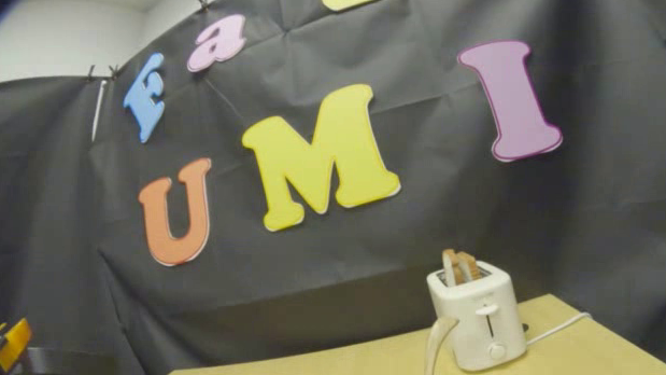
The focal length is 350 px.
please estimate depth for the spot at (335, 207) 0.800 m
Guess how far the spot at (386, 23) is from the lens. 0.812 m
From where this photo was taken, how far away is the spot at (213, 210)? 0.911 m
